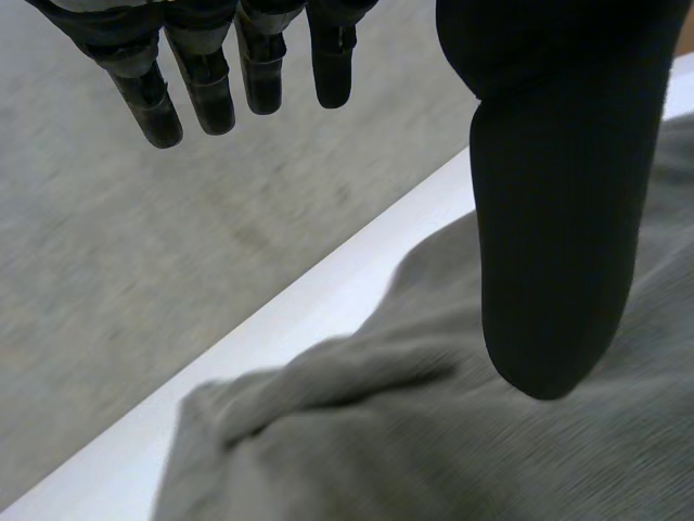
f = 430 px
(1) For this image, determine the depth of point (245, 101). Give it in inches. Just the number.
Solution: 26
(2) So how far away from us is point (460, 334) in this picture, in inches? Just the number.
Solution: 11
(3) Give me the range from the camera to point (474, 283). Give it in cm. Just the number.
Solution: 36
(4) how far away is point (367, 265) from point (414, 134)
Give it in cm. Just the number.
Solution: 35
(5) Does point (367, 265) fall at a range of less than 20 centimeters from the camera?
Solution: No.
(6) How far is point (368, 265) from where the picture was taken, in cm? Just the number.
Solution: 60
